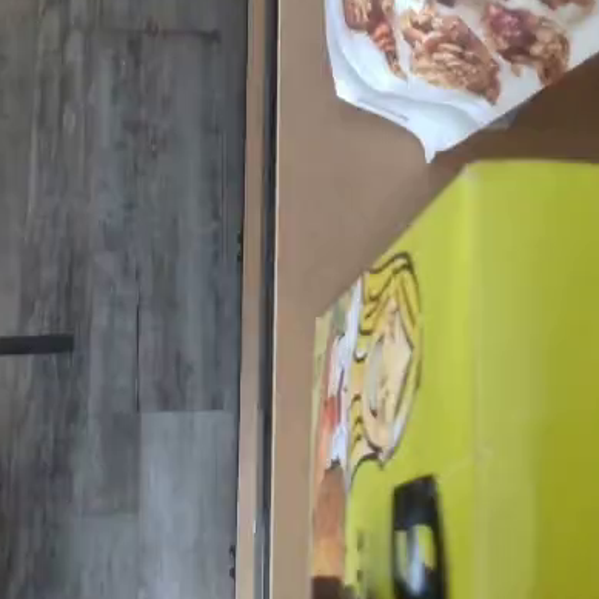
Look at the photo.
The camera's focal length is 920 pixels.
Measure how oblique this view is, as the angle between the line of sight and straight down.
Approximately 11 deg
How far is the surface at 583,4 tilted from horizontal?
Approximately 89 deg
